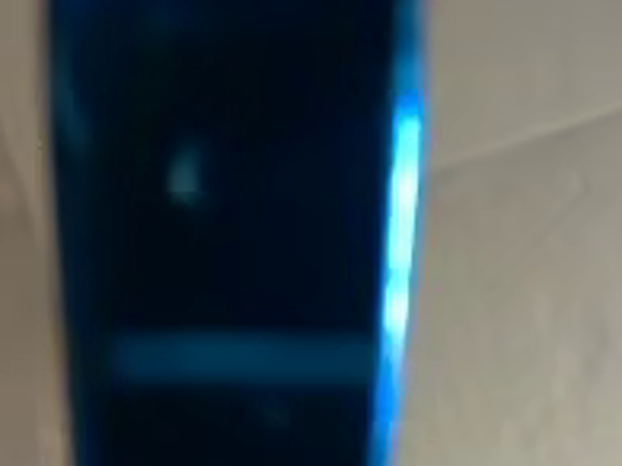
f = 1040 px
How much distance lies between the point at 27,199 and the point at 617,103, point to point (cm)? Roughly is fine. Approximately 52 centimetres.
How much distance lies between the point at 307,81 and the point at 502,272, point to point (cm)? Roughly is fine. Approximately 88 centimetres.
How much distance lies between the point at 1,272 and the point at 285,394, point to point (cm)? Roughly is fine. Approximately 80 centimetres.
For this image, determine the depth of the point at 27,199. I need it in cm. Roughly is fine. Approximately 93 centimetres.
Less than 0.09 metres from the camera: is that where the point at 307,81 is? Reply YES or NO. YES.
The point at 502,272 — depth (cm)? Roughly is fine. Approximately 90 centimetres.
